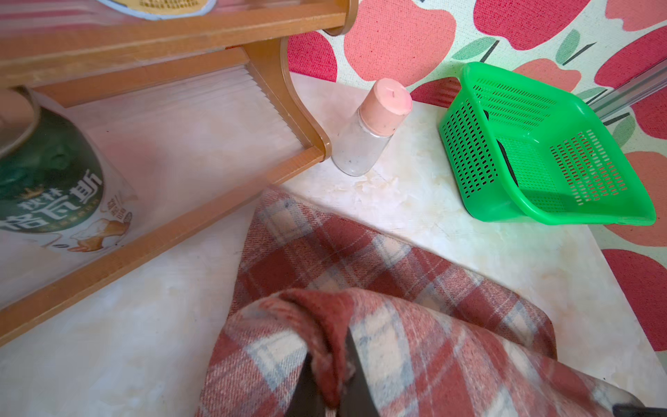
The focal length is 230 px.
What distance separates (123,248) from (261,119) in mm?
201

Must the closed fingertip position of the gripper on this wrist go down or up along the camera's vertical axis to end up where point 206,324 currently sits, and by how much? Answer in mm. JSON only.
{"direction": "down", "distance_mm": 51}

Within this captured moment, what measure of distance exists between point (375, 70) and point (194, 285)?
412 mm

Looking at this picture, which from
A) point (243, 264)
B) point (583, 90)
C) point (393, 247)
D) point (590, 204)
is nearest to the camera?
point (243, 264)

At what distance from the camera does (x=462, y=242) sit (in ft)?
1.164

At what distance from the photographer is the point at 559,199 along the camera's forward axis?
488 mm

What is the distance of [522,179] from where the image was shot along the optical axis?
47.0cm

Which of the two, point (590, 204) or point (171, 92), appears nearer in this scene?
point (171, 92)

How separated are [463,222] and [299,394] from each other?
38.2 centimetres

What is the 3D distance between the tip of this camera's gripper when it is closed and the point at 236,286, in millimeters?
162

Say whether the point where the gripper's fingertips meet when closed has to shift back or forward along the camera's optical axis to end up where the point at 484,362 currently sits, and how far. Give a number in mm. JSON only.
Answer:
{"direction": "forward", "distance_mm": 89}

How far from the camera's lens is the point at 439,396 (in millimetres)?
153

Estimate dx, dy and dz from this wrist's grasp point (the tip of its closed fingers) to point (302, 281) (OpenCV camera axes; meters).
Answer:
(-0.029, 0.026, 0.151)

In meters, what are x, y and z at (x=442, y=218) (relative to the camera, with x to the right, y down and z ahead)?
(0.173, 0.020, 0.360)

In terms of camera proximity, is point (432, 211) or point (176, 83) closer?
point (176, 83)

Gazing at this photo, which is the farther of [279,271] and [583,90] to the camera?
[583,90]

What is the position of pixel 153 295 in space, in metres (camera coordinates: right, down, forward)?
(-0.156, 0.075, 0.207)

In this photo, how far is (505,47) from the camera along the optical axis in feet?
1.344

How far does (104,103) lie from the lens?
0.795 feet

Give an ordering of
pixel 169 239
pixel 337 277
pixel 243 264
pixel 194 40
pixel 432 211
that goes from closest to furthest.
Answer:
pixel 194 40 → pixel 169 239 → pixel 243 264 → pixel 337 277 → pixel 432 211

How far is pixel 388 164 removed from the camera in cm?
36.5

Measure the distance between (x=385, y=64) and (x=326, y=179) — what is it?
0.244 meters

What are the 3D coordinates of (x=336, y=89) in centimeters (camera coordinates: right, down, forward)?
(1.0, -18.2, 39.2)

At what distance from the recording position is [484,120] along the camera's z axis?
0.321 meters

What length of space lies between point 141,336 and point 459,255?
379 mm

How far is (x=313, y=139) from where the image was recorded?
0.979 ft

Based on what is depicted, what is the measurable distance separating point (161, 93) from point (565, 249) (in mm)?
689
